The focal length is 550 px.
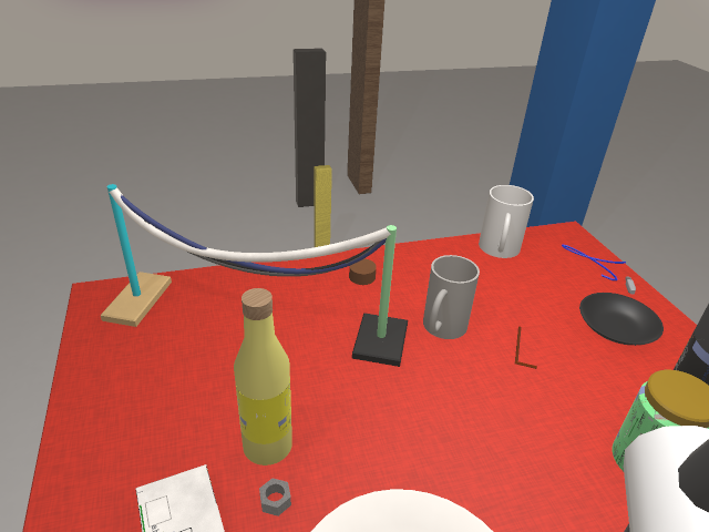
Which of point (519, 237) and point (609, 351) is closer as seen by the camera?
point (609, 351)

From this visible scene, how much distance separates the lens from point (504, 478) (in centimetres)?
65.7

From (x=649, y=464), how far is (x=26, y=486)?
1667mm

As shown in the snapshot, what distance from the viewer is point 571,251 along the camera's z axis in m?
1.068

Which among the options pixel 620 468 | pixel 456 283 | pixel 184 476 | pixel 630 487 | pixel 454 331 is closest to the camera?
pixel 630 487

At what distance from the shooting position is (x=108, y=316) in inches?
33.06

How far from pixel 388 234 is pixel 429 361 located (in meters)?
0.212

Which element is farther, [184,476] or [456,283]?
[456,283]

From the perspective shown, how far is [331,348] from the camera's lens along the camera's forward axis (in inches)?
32.42

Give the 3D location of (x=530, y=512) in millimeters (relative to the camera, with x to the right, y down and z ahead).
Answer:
(198, 278, 623)

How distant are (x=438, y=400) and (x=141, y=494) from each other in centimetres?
38.2

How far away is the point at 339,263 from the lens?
2.519 ft

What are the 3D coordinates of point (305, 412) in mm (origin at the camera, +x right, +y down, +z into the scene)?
(-64, 192, 724)

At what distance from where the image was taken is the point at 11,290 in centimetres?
223.7

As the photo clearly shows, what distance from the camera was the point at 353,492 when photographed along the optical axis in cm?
63.4

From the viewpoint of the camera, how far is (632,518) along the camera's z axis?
42.2 cm

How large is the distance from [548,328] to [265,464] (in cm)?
49.2
